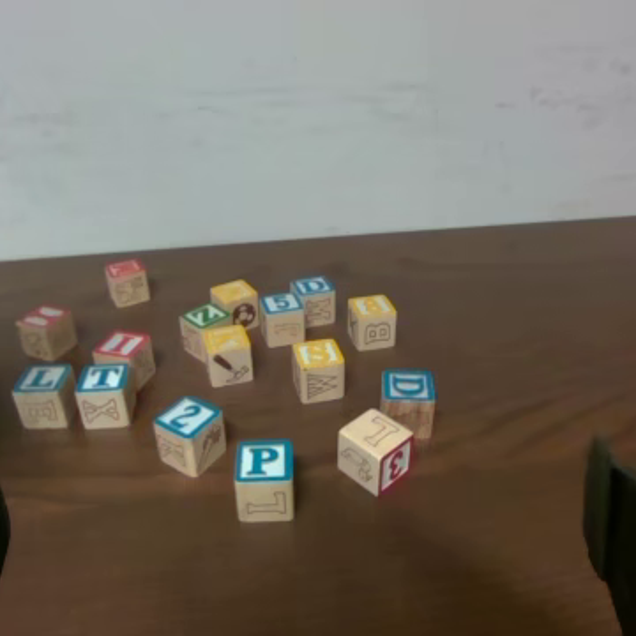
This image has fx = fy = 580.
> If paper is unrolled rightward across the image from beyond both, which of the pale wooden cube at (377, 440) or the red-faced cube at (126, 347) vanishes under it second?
the pale wooden cube
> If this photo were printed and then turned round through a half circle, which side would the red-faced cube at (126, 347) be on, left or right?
right
